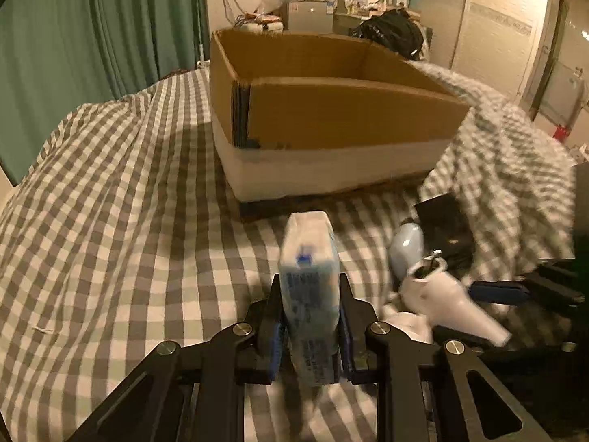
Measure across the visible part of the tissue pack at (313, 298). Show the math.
Physical size ≈ 1.9 cm
Edges: (282, 300), (339, 298)
Size in pixels = √((339 - 282)² + (300 - 298)²) = 57 px
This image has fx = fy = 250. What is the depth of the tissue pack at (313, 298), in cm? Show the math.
Depth = focal length · physical size / size in pixels = 250 · 1.9 / 57 = 8.3 cm
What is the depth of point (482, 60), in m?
1.60
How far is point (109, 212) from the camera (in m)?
0.15
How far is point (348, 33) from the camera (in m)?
1.70
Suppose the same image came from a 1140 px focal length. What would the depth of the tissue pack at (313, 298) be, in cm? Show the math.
Depth = focal length · physical size / size in pixels = 1140 · 1.9 / 57 = 38.0 cm
